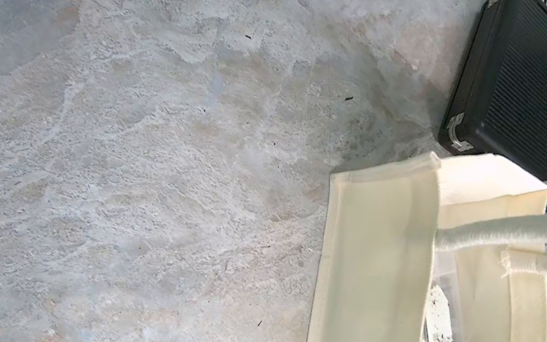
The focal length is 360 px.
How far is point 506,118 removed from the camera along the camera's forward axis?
1.161ft

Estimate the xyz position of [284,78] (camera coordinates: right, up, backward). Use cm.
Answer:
(1.5, 8.4, -36.9)

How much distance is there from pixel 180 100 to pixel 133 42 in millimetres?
56

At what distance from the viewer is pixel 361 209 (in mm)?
293

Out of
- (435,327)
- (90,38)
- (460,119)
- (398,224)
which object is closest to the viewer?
(398,224)

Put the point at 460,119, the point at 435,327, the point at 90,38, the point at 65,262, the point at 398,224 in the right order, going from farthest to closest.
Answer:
the point at 460,119 > the point at 90,38 > the point at 65,262 > the point at 435,327 > the point at 398,224

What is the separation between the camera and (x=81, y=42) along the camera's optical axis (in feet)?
1.098

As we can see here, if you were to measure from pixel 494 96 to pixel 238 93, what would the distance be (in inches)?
10.59

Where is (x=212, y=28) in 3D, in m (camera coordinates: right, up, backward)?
(-0.050, 0.121, -0.361)

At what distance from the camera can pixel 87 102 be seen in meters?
0.328

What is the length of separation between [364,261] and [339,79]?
193 mm

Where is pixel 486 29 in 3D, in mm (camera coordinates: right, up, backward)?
(256, 161, -396)

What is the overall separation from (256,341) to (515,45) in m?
0.407

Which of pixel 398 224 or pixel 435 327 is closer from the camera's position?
pixel 398 224

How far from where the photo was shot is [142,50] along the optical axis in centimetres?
34.4

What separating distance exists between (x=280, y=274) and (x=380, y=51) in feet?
0.832

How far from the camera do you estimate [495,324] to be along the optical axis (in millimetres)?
259

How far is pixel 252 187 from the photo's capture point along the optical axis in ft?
1.133

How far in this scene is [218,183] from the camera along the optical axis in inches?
13.36

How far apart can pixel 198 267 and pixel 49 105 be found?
160 mm

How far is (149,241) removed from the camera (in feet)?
1.050

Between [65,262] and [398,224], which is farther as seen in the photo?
[65,262]

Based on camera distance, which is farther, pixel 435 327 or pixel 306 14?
pixel 306 14
